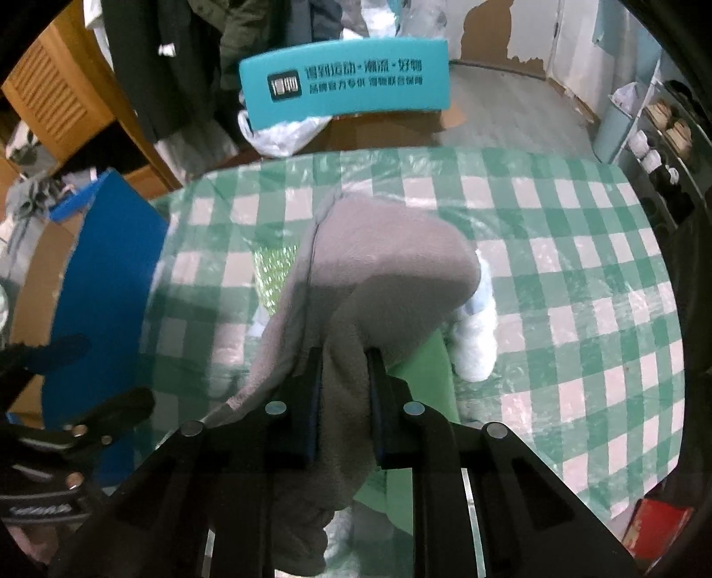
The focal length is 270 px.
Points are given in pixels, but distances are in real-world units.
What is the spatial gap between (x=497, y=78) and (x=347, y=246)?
1.525m

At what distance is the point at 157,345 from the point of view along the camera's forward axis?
211mm

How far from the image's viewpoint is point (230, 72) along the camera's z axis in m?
0.321

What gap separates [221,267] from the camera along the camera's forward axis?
24.1cm

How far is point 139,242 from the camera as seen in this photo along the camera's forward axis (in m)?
0.230

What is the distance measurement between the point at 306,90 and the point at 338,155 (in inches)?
8.34

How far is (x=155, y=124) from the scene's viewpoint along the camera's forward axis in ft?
1.293

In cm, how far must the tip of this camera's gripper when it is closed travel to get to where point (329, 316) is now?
2.5

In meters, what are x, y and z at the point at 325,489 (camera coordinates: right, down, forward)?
(-0.008, 0.081, 0.088)

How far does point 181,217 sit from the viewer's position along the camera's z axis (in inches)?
10.62

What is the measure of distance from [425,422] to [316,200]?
0.228 meters

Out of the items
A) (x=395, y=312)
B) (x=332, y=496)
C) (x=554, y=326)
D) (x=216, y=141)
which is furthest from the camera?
(x=216, y=141)

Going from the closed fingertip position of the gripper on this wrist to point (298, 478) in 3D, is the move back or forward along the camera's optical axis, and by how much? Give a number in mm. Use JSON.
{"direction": "back", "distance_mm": 44}

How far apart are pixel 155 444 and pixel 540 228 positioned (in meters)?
0.418

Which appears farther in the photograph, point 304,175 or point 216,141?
point 216,141

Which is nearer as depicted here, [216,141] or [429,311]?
[429,311]

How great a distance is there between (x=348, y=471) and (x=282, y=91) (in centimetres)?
48.1

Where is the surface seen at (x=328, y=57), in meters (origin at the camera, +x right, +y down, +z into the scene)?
(-0.025, -0.355, 0.313)

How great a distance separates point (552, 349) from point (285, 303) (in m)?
0.217

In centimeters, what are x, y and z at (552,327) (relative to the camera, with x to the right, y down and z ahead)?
(18.2, 3.5, 18.7)

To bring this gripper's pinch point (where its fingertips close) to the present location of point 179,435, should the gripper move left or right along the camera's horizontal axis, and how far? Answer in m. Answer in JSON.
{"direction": "left", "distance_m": 0.050}

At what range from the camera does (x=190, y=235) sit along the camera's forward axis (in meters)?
0.253

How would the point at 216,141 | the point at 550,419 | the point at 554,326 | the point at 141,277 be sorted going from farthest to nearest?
the point at 216,141 > the point at 141,277 > the point at 554,326 > the point at 550,419

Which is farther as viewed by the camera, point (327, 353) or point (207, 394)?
point (207, 394)

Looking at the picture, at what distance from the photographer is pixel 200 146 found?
629 millimetres

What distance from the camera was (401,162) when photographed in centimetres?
24.9

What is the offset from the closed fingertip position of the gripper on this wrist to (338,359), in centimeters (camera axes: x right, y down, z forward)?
(-0.4, -0.5, -1.4)
